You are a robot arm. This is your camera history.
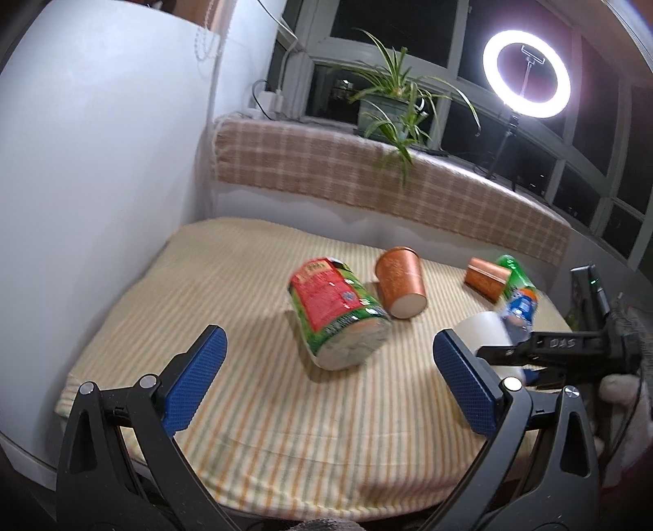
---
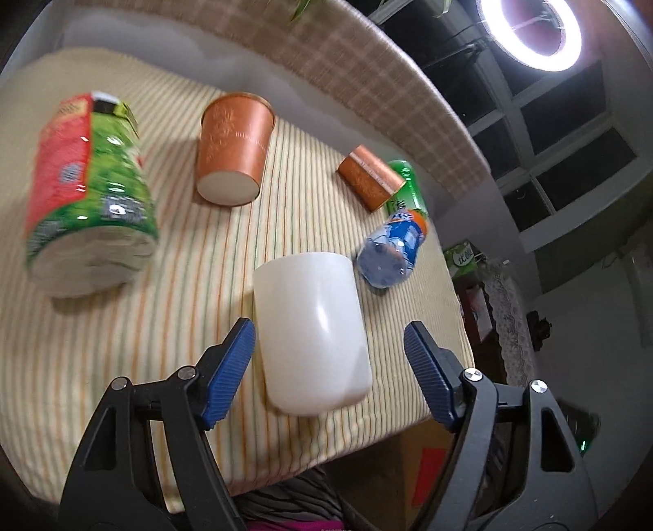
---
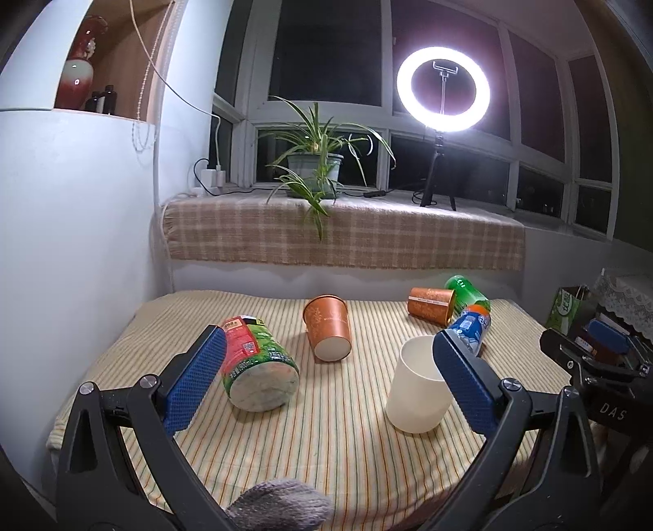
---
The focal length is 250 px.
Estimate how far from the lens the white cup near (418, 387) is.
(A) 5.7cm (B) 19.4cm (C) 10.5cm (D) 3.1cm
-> (B)
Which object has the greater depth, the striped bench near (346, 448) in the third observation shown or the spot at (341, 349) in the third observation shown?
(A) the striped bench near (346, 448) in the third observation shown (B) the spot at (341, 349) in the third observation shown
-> (B)
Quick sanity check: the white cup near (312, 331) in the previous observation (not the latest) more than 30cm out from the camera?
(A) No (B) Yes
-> (A)
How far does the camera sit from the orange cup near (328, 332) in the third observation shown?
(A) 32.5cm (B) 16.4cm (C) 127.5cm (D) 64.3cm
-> (A)
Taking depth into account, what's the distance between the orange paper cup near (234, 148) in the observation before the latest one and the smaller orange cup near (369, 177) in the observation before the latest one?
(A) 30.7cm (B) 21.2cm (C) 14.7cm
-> (B)
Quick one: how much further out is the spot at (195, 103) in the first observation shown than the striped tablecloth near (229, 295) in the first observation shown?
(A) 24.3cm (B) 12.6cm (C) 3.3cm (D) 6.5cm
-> (D)
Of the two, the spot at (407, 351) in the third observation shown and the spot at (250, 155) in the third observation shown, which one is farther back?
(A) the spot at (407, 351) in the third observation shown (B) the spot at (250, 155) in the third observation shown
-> (B)
